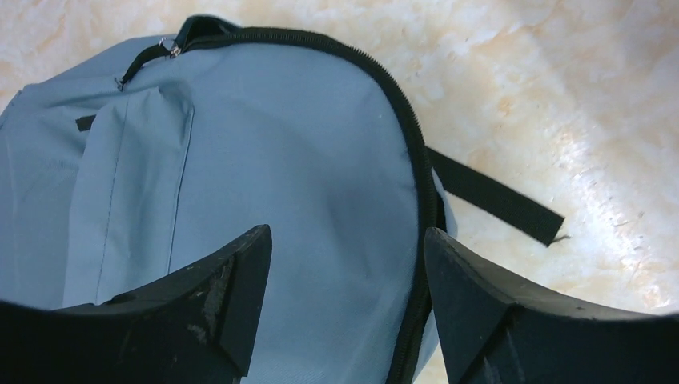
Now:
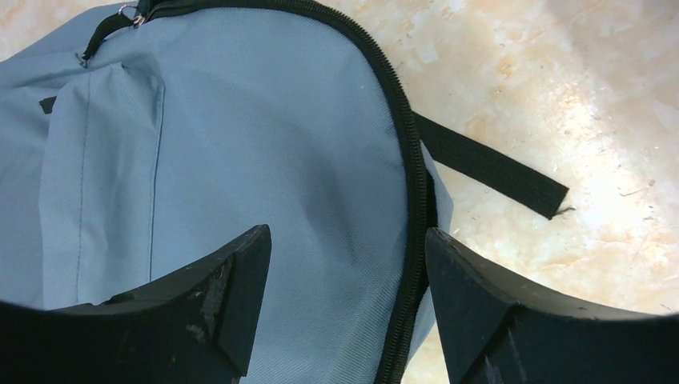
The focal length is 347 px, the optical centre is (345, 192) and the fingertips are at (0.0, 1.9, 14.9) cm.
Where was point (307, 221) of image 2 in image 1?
[324, 235]
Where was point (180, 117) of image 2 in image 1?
[207, 138]
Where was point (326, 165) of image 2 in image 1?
[343, 184]
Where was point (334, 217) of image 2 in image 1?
[349, 232]
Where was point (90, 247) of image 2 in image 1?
[113, 256]
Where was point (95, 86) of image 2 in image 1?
[132, 107]
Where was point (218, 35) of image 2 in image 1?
[249, 67]
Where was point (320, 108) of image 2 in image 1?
[340, 133]
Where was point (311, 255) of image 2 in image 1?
[326, 267]
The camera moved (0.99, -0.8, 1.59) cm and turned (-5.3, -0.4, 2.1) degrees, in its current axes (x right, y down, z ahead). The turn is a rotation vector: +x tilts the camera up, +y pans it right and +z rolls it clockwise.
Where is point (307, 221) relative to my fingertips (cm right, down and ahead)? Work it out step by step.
Match in image 1: (324, 235)
Lens distortion: small
Corrected for the turn = (324, 235) rotated by (5.3, 0.4, -2.1) degrees = (328, 203)
Disparity in x = 328 − 307 = 21 px
Pixels from centre = 328 − 345 = -17 px
Depth = (focal length × move right − pixels from centre × move ahead) ÷ disparity = (347 × 0.99 − (-17) × 1.59) ÷ 21 = (343.53 − (-27.03)) ÷ 21 = 370.56 ÷ 21 = 17.6 cm
Right of the camera = (x − centre x) × depth ÷ focal length = (307 − 345) × 17.6 ÷ 347 = -1.9 cm
Down from the camera = (y − centre y) × depth ÷ focal length = (221 − 192) × 17.6 ÷ 347 = 1.5 cm
From the fingertips = (right, down, depth) − fingertips = (-1.9, 1.5, 17.6) − (0.0, 1.9, 14.9) = (-1.9, -0.4, 2.7) cm
Is that point where the fingertips would close? no
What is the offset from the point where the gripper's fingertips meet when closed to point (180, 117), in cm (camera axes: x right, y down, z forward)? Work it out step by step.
Match in image 1: (207, 138)
Lens distortion: small
Corrected for the turn = (207, 138) rotated by (5.3, 0.4, -2.1) degrees = (205, 110)
Disparity in x = 205 − 180 = 25 px
Pixels from centre = 205 − 345 = -140 px
Depth = (focal length × move right − pixels from centre × move ahead) ÷ disparity = (347 × 0.99 − (-140) × 1.59) ÷ 25 = (343.53 − (-222.6)) ÷ 25 = 566.13 ÷ 25 = 22.6 cm
Right of the camera = (x − centre x) × depth ÷ focal length = (180 − 345) × 22.6 ÷ 347 = -10.7 cm
Down from the camera = (y − centre y) × depth ÷ focal length = (117 − 192) × 22.6 ÷ 347 = -4.9 cm
From the fingertips = (right, down, depth) − fingertips = (-10.7, -4.9, 22.6) − (0.0, 1.9, 14.9) = (-10.7, -6.8, 7.7) cm
Is that point where the fingertips would close? no
